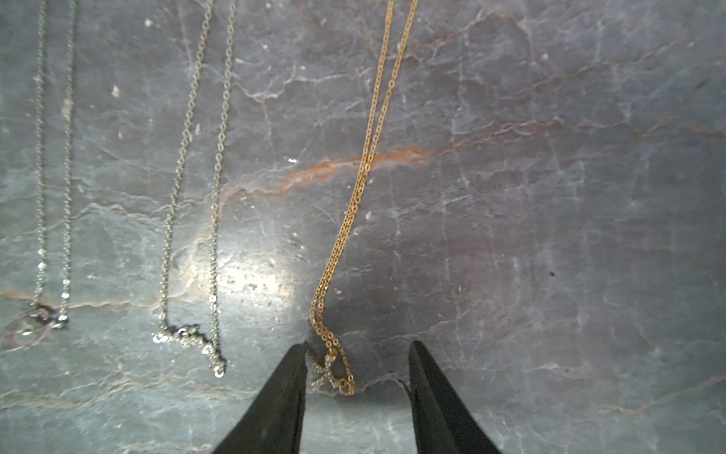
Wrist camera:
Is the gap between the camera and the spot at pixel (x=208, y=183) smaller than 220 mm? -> yes
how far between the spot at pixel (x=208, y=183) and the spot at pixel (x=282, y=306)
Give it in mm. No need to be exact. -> around 54 mm
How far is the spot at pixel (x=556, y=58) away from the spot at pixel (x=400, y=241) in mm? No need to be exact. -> around 85 mm
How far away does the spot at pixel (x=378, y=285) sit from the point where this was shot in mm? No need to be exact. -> around 104 mm
